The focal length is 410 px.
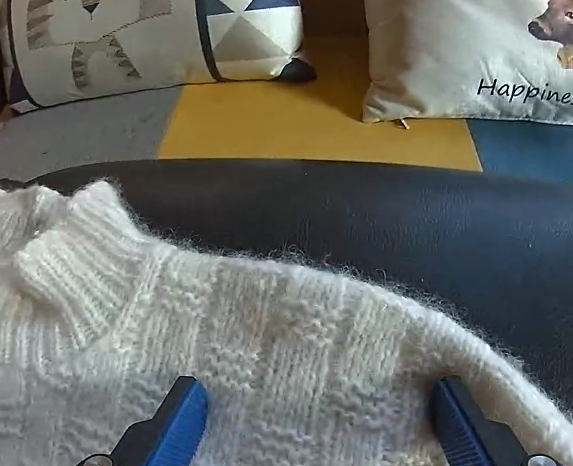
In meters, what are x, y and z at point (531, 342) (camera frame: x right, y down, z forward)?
(0.087, 0.038, 0.124)

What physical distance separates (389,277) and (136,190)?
119 millimetres

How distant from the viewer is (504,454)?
6.9 cm

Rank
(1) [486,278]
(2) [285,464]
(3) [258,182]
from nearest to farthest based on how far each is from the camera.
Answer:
(2) [285,464] → (1) [486,278] → (3) [258,182]

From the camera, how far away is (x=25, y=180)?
49.3 centimetres

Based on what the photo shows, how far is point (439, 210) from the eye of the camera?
0.161 metres

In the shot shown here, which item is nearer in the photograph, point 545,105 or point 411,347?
point 411,347

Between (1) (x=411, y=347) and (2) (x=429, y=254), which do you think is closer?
(1) (x=411, y=347)

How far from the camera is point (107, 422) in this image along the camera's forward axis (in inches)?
4.22

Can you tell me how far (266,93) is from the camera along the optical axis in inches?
20.40

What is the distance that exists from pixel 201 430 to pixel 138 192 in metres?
0.116

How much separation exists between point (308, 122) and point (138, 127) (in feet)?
0.736

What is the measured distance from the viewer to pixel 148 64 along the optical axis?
50.8cm

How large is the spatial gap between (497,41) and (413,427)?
1.473 ft

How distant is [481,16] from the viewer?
38.1cm

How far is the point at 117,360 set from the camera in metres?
0.119

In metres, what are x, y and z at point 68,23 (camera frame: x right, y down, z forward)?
(-0.314, -0.307, 0.472)
